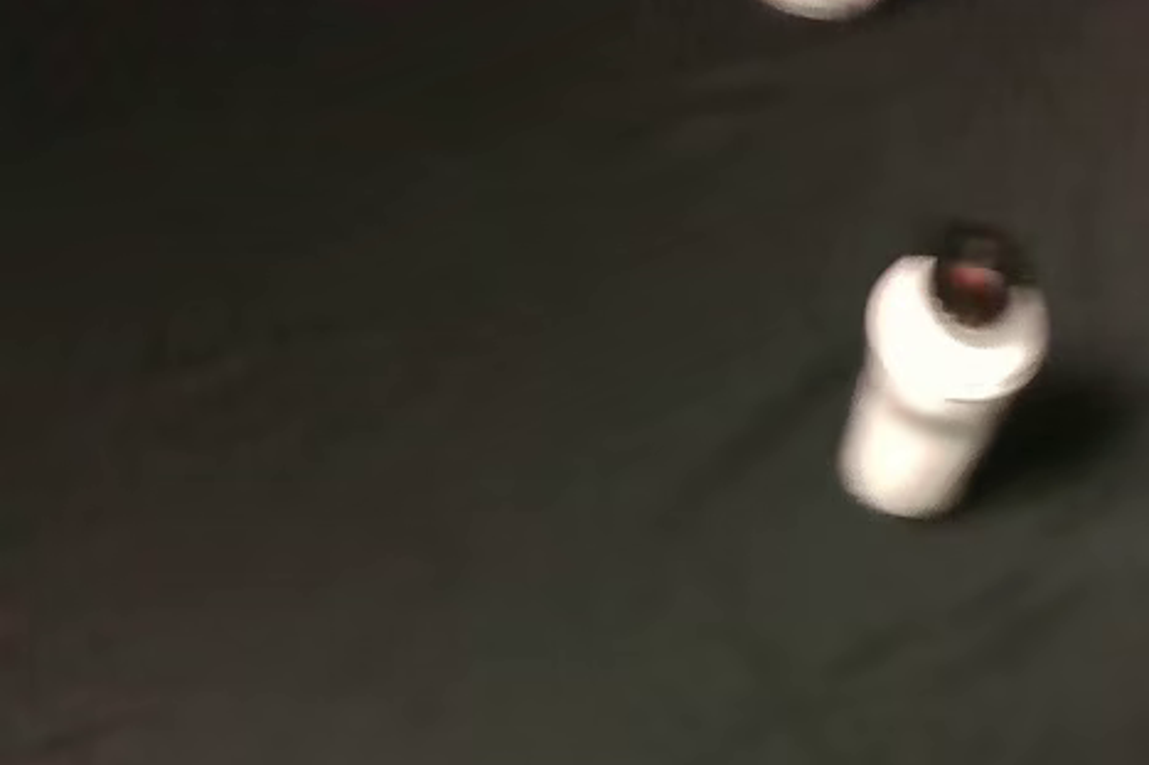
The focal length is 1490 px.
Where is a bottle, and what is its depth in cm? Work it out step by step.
Position in the image: (953, 318)
Edge pixels: (866, 330), (1005, 413)
Size in the image = √((1005 − 866)² + (413 − 330)²) = 162 px
Physical size ≈ 4.6 cm
Depth = focal length × physical size / size in the image = 1490 × 4.6 / 162 = 42.3 cm
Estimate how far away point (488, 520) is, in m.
0.495
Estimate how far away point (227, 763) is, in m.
0.475
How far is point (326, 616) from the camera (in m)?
0.486
